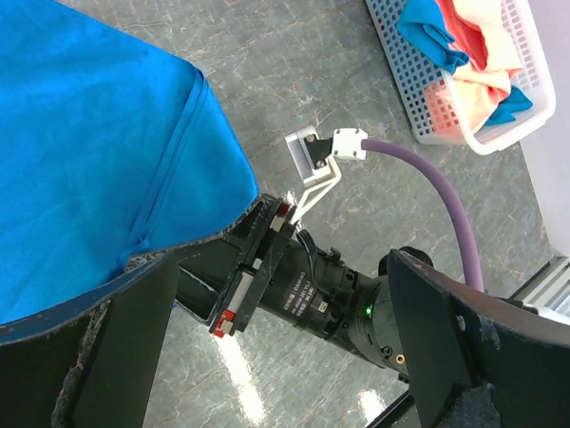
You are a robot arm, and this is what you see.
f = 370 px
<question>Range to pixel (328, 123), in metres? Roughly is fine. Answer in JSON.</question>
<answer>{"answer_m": 0.48}</answer>
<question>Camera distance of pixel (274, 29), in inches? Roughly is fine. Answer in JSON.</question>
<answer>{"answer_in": 18}</answer>
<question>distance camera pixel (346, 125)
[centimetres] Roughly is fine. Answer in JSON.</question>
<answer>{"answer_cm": 49}</answer>
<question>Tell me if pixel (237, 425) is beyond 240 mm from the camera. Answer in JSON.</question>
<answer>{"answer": true}</answer>
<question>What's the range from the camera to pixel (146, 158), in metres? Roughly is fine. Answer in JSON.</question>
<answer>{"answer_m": 0.35}</answer>
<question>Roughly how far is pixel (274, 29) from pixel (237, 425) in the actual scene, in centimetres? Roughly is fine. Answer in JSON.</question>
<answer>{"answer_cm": 44}</answer>
